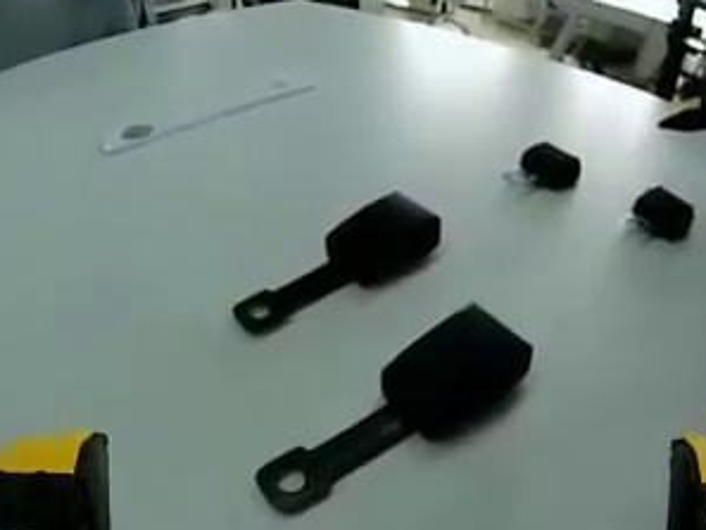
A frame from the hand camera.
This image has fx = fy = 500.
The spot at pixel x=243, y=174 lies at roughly 45.0 cm from the camera.
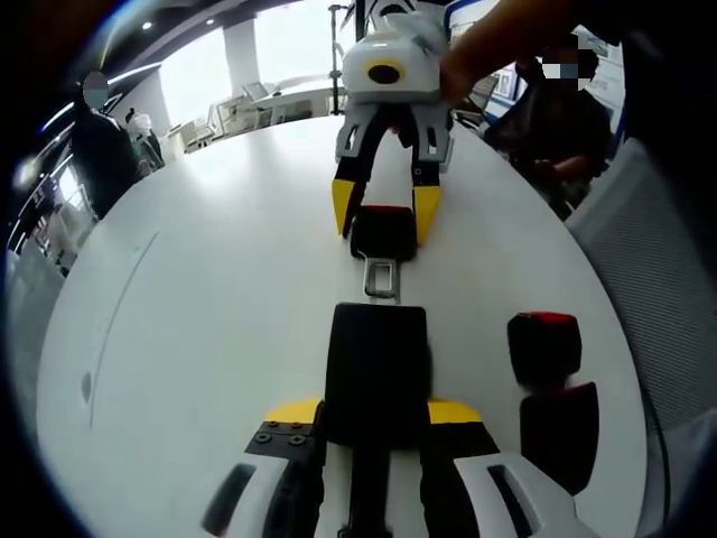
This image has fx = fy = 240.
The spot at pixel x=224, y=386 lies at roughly 12.7 cm from the camera.
